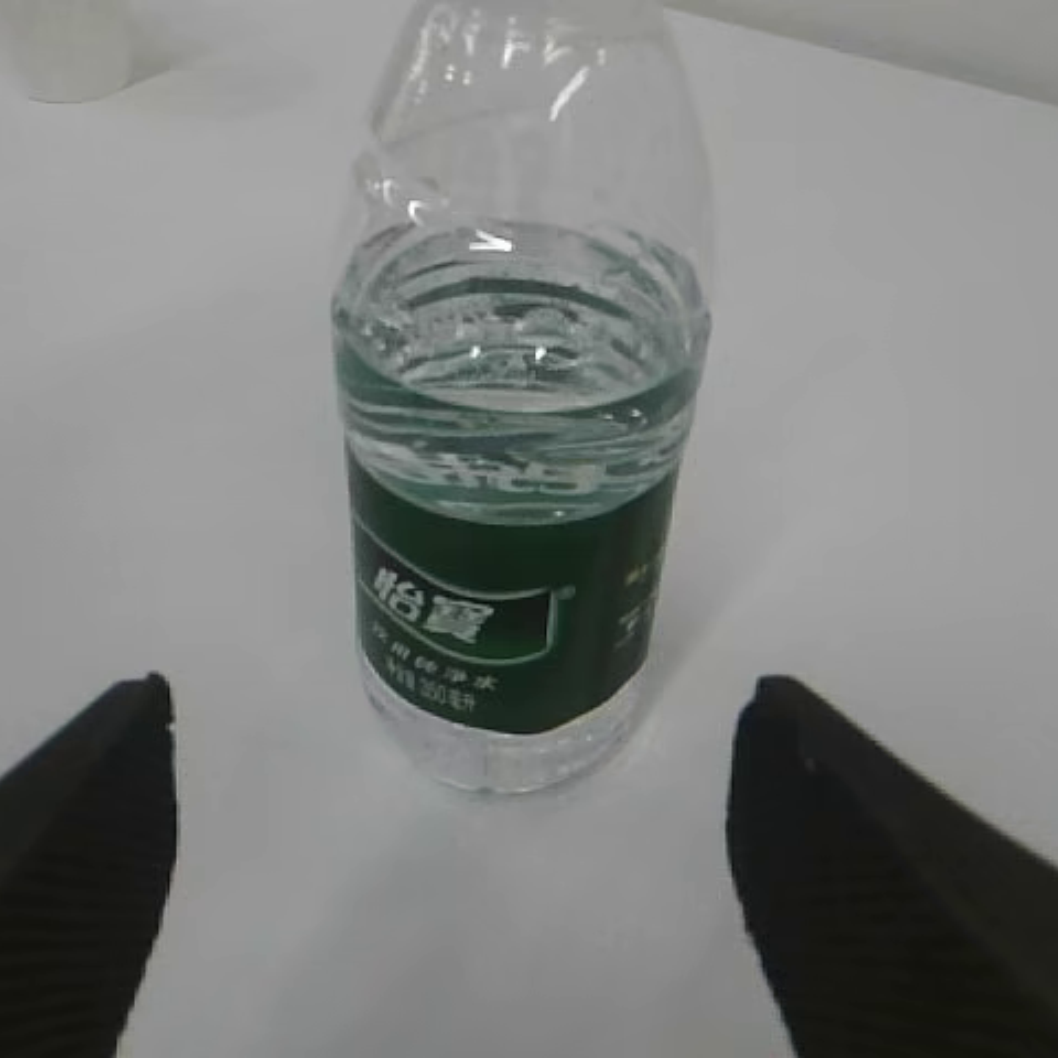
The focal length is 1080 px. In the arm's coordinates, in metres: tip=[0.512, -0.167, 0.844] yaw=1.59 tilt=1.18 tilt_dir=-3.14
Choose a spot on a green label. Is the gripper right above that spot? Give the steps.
Green label: at (508, 629)
Where the gripper would land: (423, 1002)
Gap right in the picture: about 0.013 m
Gap up in the picture: about 0.042 m
Picture right, in the arm's axes = (cos(yaw), sin(yaw)) = (cos(1.59), sin(1.59)) = (-0.019, 1.000)
Picture up, in the arm's axes = (-sin(yaw), cos(yaw)) = (-1.000, -0.019)
Move = gap right * picture right + gap up * picture up = 0.013 * (-0.019, 1.000) + 0.042 * (-1.000, -0.019) = (-0.042, 0.012) m
Target = tip + move = (0.512, -0.167) + (-0.042, 0.012) = (0.470, -0.155) m
Length of the move = sqrt((-0.042)^2 + 0.012^2) = 0.044 m
Lined up (within 0.02 m)? 0.044 >= 0.02, so no
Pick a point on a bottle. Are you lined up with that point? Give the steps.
Bottle: at (523, 320)
Where the gripper would land: (423, 1002)
Gap right in the picture: about 0.012 m
Gap up in the picture: about 0.056 m
Picture right, in the arm's axes = (cos(yaw), sin(yaw)) = (cos(1.59), sin(1.59)) = (-0.019, 1.000)
Picture up, in the arm's axes = (-sin(yaw), cos(yaw)) = (-1.000, -0.019)
Move = gap right * picture right + gap up * picture up = 0.012 * (-0.019, 1.000) + 0.056 * (-1.000, -0.019) = (-0.056, 0.011) m
Target = tip + move = (0.512, -0.167) + (-0.056, 0.011) = (0.456, -0.156) m
Length of the move = sqrt((-0.056)^2 + 0.011^2) = 0.057 m
Lined up (within 0.02 m)? 0.057 >= 0.02, so no
